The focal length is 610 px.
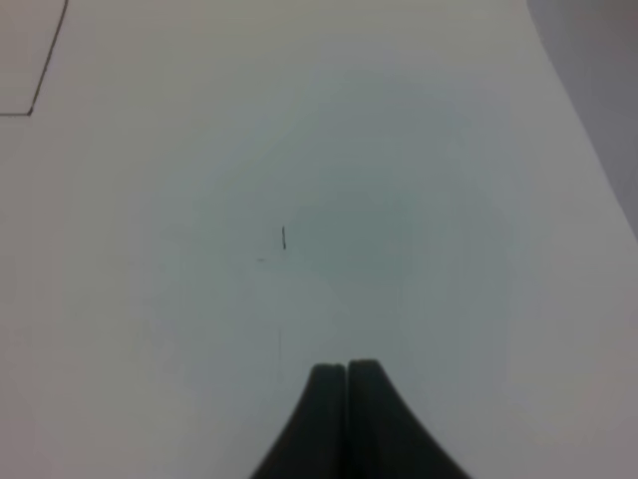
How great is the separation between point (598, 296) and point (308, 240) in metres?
0.220

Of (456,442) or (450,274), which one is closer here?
(456,442)

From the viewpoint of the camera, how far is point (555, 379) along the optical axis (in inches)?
16.08

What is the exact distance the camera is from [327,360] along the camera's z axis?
0.397 m

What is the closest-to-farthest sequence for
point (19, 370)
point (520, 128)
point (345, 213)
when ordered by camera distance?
point (19, 370), point (345, 213), point (520, 128)

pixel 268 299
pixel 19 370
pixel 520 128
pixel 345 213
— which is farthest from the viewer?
pixel 520 128

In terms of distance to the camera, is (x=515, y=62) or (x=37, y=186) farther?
(x=515, y=62)

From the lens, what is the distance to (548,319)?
0.438m

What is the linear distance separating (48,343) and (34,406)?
4.1 cm

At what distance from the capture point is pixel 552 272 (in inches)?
18.31

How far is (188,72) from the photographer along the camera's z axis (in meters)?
0.564

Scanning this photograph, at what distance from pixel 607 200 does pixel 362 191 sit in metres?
0.211

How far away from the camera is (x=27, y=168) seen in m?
0.470

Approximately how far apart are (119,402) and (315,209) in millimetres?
202

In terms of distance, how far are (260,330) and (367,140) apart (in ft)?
0.699

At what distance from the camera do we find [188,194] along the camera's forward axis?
47.2cm

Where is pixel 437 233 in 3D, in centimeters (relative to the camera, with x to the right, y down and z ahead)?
(9.1, -0.6, 47.7)

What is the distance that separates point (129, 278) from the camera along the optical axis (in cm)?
41.9

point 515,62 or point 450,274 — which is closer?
point 450,274

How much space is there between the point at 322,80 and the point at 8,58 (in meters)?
0.281

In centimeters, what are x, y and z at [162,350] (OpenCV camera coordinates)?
(-10.1, 7.0, 38.9)

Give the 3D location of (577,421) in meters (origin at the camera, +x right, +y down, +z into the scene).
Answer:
(0.163, 0.115, 0.391)

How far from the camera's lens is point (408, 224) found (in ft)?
1.573
